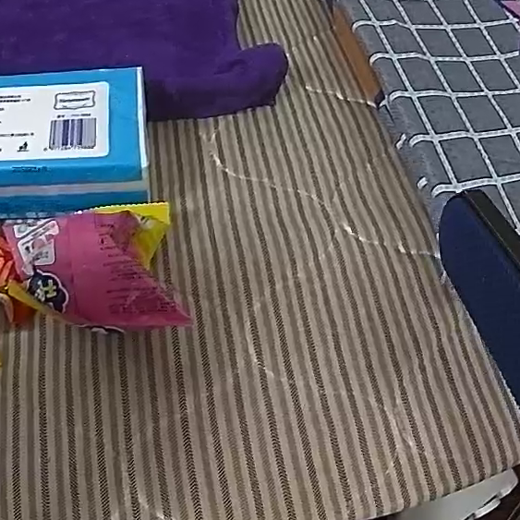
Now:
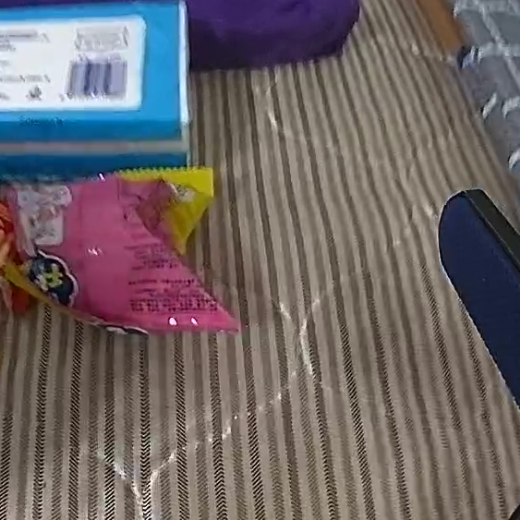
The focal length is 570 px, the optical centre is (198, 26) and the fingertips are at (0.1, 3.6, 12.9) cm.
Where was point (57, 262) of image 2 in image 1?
[52, 278]
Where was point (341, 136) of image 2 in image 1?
[275, 172]
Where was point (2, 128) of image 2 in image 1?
out of view
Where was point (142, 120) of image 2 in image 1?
[111, 165]
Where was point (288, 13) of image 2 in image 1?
[228, 72]
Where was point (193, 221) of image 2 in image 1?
[155, 244]
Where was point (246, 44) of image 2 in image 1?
[193, 99]
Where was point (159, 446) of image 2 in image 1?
[138, 423]
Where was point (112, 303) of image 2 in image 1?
[95, 308]
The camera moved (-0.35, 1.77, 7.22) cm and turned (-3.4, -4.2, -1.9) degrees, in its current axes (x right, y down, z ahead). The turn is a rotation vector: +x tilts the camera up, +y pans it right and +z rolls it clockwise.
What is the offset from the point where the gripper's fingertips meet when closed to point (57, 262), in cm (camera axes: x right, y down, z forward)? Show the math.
Same point in image 1: (52, 278)
Lens distortion: too large to triangulate
Estimated depth ≈ 21.0 cm
Right of the camera ≈ -5.7 cm
Down from the camera ≈ 9.5 cm
From the fingertips = (right, down, depth) − fingertips = (-5.7, 9.5, 21.0) − (0.1, 3.6, 12.9) = (-5.8, 5.9, 8.1) cm
Is that point where the fingertips would close? no
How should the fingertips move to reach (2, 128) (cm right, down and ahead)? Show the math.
Same point in image 1: out of view, so can't triangulate
Estimated depth ≈ 27.3 cm
Right of the camera ≈ -9.9 cm
Down from the camera ≈ 5.2 cm
From the fingertips = (right, down, depth) − fingertips = (-9.9, 5.2, 27.3) − (0.1, 3.6, 12.9) = (-10.0, 1.6, 14.4) cm
Is that point where the fingertips would close? no
